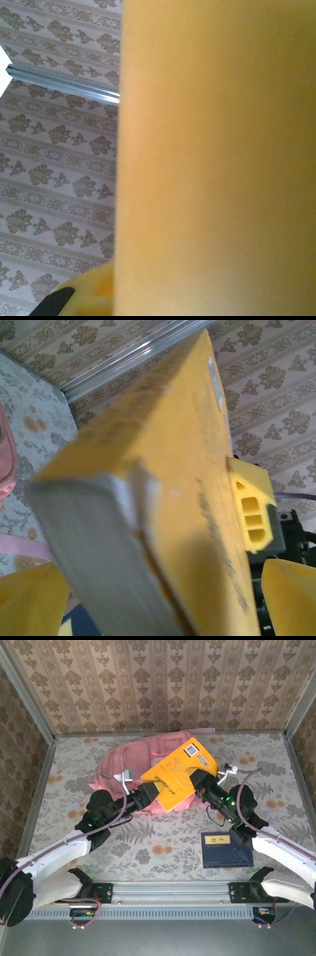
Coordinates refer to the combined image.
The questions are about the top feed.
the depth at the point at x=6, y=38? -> Approximately 31.3 in
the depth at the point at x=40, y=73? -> Approximately 35.2 in
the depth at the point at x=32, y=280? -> Approximately 27.4 in
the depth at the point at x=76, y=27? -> Approximately 26.7 in
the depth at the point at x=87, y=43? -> Approximately 28.3 in
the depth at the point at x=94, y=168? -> Approximately 32.0 in
